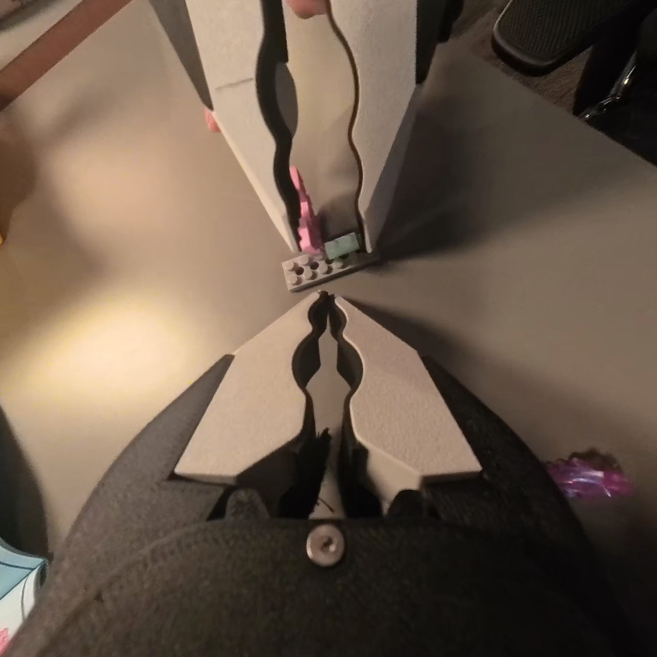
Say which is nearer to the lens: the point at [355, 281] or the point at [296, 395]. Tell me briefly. The closer one is the point at [296, 395].
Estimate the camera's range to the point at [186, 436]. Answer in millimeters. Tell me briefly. Close to 72 mm.
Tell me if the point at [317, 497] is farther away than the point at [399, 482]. Yes.
